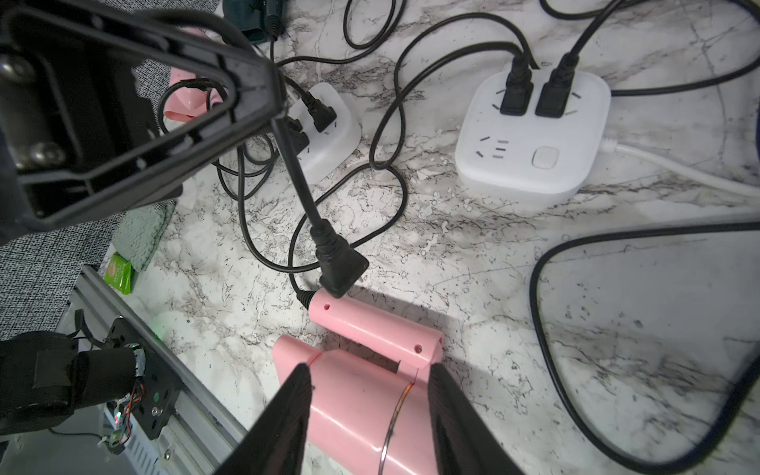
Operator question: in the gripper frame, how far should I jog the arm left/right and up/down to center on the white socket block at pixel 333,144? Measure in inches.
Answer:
1.7 in left and 1.4 in up
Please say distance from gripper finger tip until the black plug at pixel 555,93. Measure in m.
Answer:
~0.220 m
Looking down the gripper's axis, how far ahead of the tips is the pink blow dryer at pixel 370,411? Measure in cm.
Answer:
~4.8 cm
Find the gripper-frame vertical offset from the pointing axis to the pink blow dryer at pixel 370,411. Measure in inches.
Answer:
3.8 in down
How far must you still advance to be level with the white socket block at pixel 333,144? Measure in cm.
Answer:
~24.3 cm
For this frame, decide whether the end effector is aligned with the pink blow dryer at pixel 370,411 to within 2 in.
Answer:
no
